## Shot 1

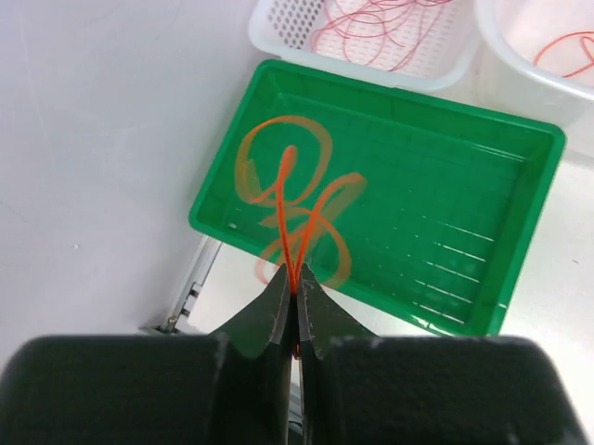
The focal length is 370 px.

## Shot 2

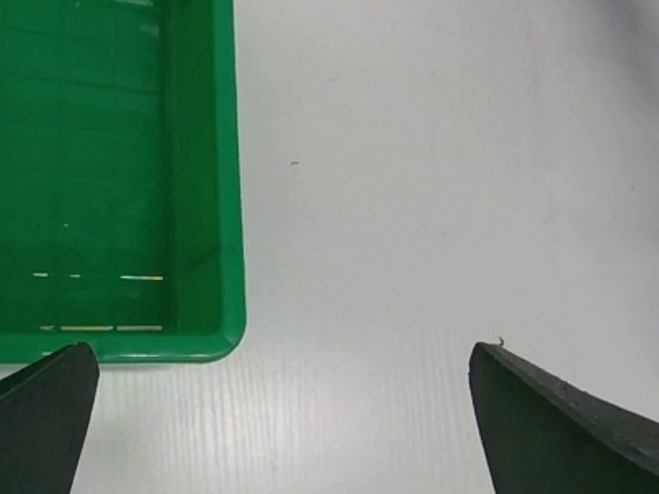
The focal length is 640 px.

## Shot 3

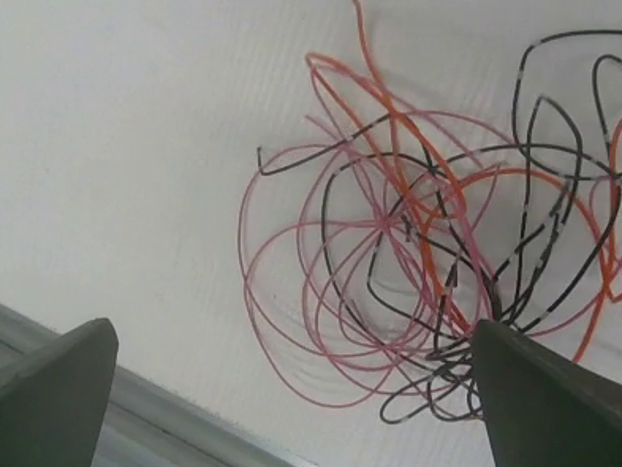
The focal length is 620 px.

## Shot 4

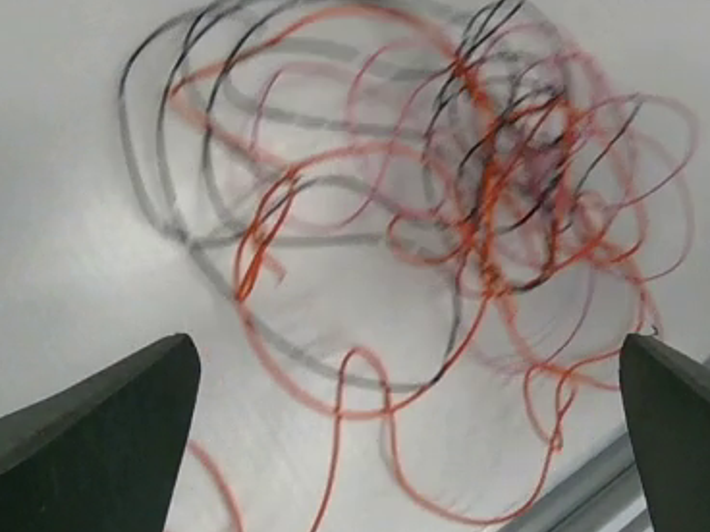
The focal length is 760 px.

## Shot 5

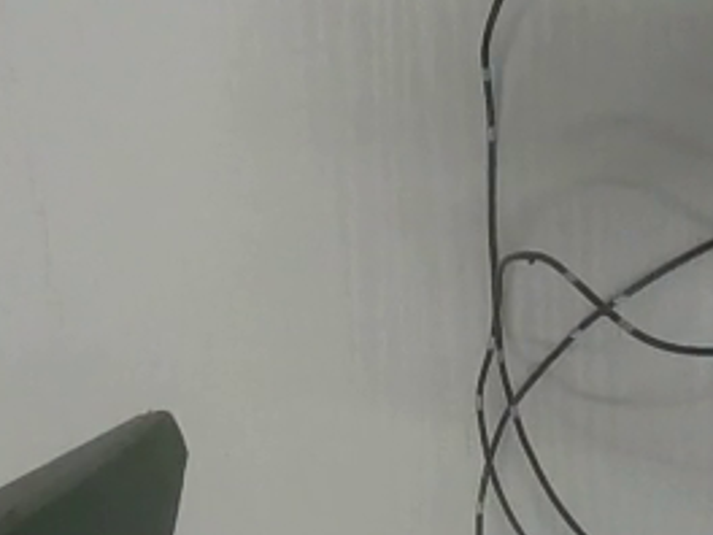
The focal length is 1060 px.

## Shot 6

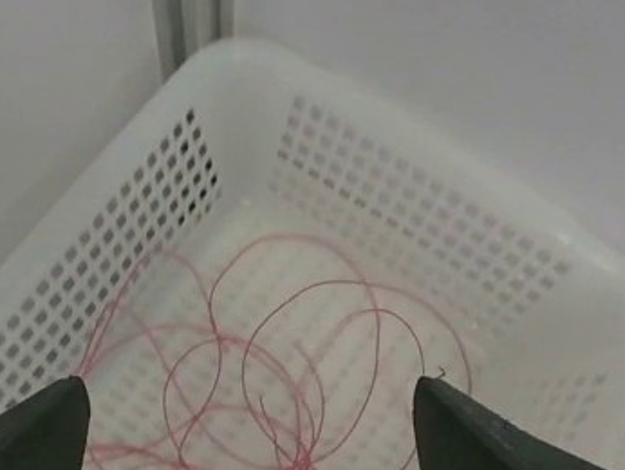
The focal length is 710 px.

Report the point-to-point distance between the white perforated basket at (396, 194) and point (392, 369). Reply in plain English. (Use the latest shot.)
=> The segment joining the white perforated basket at (396, 194) and point (392, 369) has a length of 0.103 metres.
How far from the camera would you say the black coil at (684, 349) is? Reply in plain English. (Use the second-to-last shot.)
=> The black coil at (684, 349) is at a depth of 0.205 metres.
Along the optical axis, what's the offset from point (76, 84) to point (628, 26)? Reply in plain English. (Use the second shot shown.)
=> The camera's distance to point (628, 26) is greater than its distance to point (76, 84) by 0.219 metres.
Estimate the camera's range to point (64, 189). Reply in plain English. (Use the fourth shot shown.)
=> The camera's distance to point (64, 189) comes out to 0.276 metres.
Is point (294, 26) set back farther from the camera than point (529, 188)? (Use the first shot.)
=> Yes.
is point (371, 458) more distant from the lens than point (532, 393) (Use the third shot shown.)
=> Yes.
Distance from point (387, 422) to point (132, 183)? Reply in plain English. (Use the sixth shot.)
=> In the real scene, point (132, 183) and point (387, 422) are separated by 0.195 metres, point to point.
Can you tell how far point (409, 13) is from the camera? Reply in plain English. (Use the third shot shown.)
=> Seen from the camera, point (409, 13) lies at a depth of 0.253 metres.
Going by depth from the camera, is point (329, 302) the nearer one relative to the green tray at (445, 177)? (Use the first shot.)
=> Yes.
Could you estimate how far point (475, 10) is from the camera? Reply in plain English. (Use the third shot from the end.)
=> Judging by eye, point (475, 10) is 0.342 metres from the camera.
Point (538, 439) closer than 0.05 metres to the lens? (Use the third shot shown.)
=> No.
